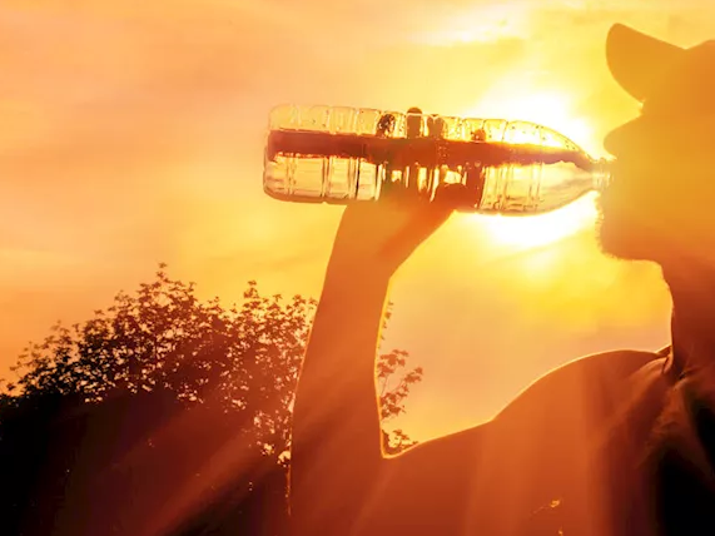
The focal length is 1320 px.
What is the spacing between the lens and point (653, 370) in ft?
6.14

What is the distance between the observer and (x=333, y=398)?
1.97 meters

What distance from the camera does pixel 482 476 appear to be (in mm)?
2044

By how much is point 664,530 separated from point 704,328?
0.28 m

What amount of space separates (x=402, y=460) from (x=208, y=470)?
3736cm

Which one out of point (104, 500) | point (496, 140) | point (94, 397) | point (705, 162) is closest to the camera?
point (705, 162)

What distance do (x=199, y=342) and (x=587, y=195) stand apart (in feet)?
177

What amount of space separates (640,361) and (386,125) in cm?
137

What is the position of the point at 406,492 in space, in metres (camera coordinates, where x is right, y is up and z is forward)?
(0.08, -0.34, 2.03)

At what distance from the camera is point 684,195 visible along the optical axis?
5.77 ft

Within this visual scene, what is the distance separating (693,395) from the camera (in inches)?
66.9

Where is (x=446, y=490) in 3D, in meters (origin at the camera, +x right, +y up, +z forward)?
(0.14, -0.34, 2.04)

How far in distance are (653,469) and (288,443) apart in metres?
0.65

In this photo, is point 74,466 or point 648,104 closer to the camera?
point 648,104

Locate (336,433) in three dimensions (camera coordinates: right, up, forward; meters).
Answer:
(-0.03, -0.25, 1.99)

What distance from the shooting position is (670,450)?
1.67 m

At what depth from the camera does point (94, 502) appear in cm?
3552

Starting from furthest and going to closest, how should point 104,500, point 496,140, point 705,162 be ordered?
point 104,500
point 496,140
point 705,162

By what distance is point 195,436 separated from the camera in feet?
140

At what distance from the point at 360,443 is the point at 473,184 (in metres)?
0.57

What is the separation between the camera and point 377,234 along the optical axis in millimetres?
1980

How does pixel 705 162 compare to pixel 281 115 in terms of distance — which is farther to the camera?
pixel 281 115

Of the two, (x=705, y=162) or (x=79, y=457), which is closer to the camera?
(x=705, y=162)
